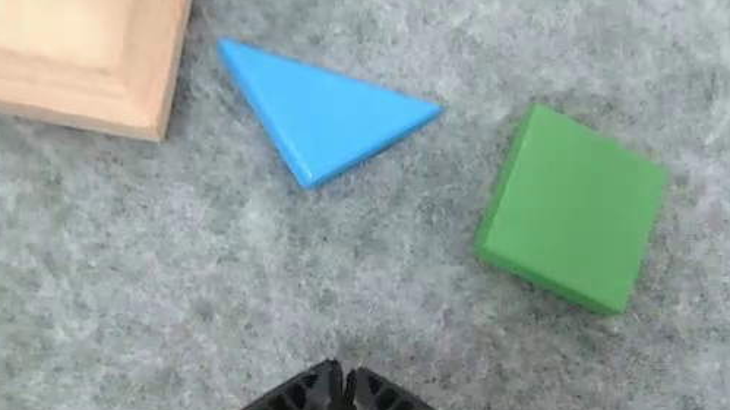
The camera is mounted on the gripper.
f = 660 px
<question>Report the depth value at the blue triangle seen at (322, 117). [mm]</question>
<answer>Approx. 136 millimeters</answer>
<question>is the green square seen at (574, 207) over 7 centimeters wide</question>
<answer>No</answer>
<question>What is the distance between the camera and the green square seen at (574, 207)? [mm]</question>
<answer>Approx. 143 millimeters</answer>
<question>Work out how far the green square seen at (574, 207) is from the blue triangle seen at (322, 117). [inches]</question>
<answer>Approx. 2.2 inches</answer>
